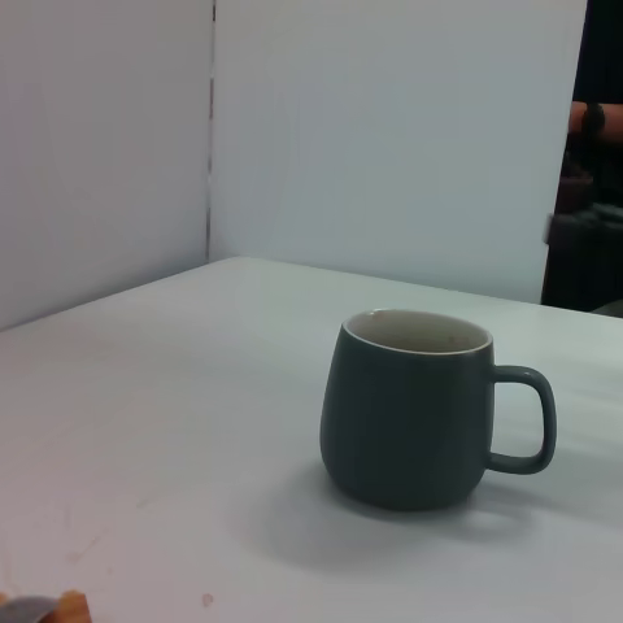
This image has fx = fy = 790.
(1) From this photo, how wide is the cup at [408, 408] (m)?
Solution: Approximately 0.127m.
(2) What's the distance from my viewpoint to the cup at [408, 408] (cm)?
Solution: Approximately 39.2cm.
